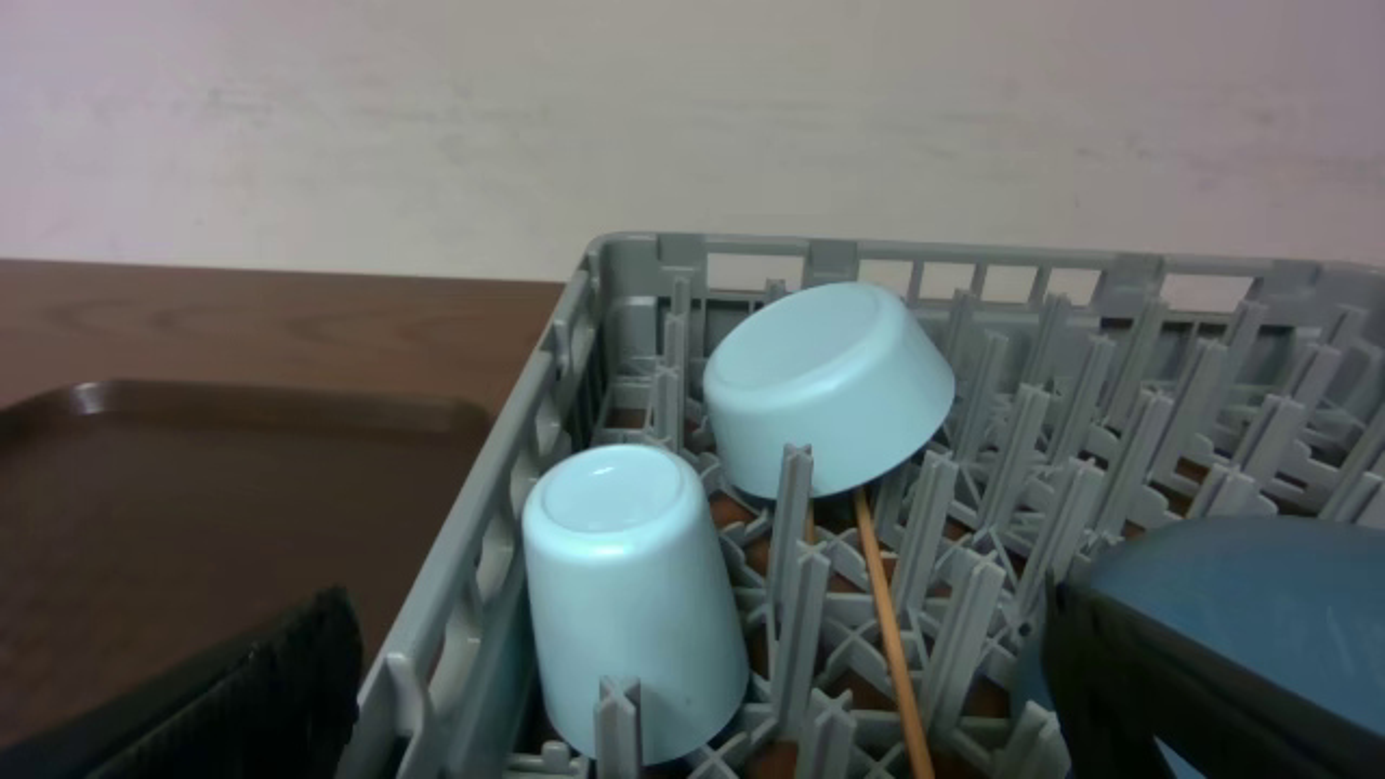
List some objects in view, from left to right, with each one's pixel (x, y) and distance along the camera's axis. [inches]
1. dark brown tray: [143, 526], 13.6 in
2. light blue cup: [628, 576], 7.7 in
3. wooden chopstick: [912, 725], 9.4 in
4. gray dish rack: [1104, 399], 16.3 in

